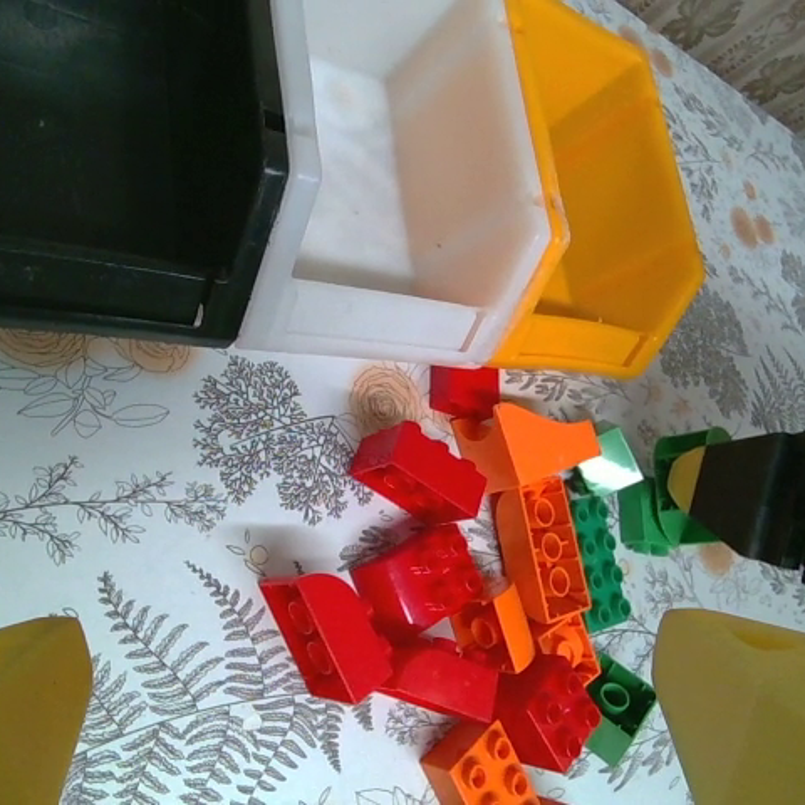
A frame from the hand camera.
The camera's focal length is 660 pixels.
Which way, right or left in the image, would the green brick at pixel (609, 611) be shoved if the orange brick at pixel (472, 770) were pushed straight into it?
right
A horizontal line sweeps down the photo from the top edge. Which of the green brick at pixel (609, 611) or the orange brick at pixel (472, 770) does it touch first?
the green brick
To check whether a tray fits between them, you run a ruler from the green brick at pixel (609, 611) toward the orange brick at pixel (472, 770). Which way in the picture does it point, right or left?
left
